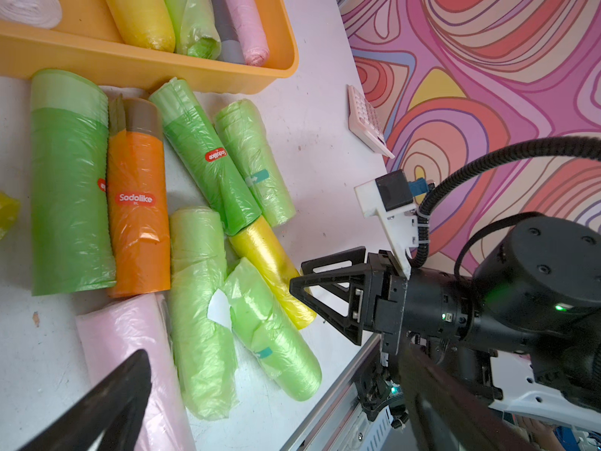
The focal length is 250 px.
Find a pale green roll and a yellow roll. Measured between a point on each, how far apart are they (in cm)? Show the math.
Pale green roll: at (265, 329), depth ≈ 24.2 cm
Yellow roll: at (254, 243), depth ≈ 26.3 cm
Difference in the image plane ≈ 7.7 cm
Depth difference = 26.3 − 24.2 = 2.1 cm
Straight-line distance = √(difference in the image plane² + depth difference²) = √(7.7² + 2.1²) = 8.0 cm
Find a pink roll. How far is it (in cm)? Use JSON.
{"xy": [124, 327], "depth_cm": 16.7}
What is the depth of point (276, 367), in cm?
25.3
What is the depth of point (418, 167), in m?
0.625
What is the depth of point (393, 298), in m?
0.210
